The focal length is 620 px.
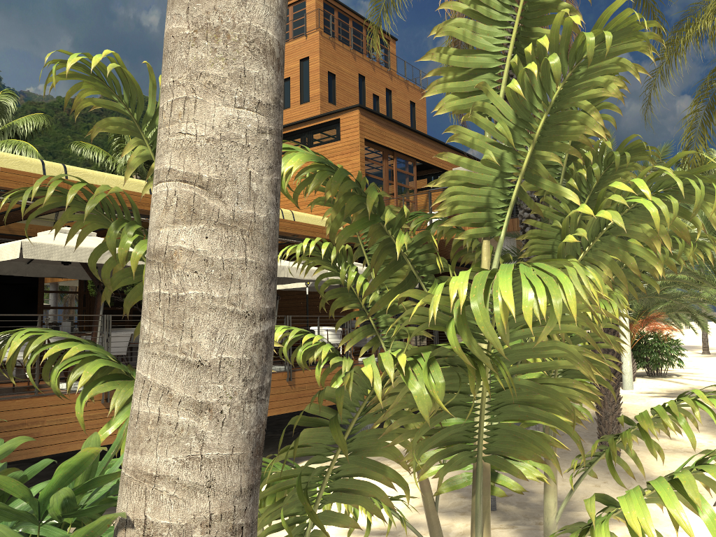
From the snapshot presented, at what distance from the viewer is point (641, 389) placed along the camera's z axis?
23587 mm

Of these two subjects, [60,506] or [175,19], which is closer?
[175,19]

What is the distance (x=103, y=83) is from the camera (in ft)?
10.4

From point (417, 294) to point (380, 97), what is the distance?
3265 cm

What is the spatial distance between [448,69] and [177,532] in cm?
290

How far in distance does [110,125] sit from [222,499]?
2.45 m

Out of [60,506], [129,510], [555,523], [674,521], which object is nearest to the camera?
[129,510]

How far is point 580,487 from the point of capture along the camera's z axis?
968cm

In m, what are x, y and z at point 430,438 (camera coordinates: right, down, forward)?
(0.35, 0.87, 2.96)

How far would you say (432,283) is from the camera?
3346mm

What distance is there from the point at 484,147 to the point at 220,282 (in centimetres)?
207

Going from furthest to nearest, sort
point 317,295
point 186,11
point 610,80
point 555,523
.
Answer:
point 317,295 > point 555,523 > point 610,80 > point 186,11

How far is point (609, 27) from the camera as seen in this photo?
317 centimetres

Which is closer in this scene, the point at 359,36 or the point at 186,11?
the point at 186,11

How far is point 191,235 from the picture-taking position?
175cm

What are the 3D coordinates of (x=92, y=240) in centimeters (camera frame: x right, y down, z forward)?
(-371, -22, 866)

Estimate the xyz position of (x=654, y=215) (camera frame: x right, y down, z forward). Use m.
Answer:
(1.46, -0.20, 3.06)

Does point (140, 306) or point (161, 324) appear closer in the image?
point (161, 324)

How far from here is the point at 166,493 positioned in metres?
1.68

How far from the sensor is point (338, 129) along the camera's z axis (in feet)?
60.4

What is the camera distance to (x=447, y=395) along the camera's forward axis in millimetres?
2915

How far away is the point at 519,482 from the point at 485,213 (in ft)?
25.9

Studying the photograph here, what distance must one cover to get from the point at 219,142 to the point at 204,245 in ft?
1.01
